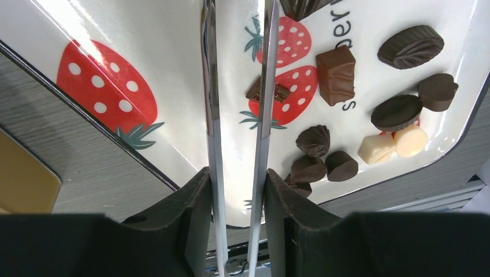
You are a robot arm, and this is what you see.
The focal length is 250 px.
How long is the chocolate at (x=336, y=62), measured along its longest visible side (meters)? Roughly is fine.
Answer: 0.04
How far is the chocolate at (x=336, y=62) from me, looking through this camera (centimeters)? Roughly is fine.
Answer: 15
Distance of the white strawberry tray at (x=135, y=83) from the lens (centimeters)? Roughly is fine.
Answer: 15
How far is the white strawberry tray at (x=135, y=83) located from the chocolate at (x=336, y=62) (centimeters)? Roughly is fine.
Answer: 12
